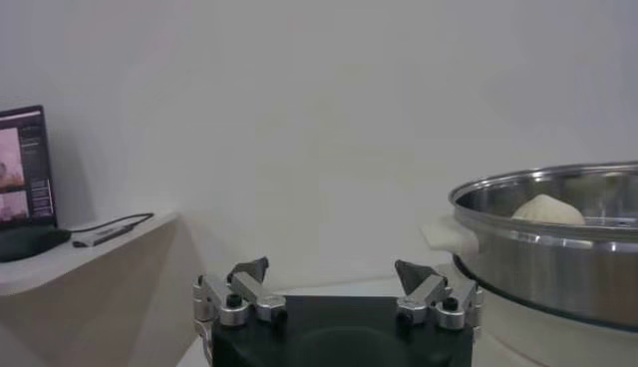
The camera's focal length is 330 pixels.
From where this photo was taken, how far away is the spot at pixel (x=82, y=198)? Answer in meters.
0.730 m.

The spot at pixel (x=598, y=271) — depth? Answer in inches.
8.8 in.

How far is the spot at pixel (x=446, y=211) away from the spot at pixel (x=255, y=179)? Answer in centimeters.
39.5 cm.

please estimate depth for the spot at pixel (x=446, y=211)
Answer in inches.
26.0 in.

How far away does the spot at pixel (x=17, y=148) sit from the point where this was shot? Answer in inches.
26.6 in.

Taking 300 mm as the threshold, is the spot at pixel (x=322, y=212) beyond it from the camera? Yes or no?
Yes.

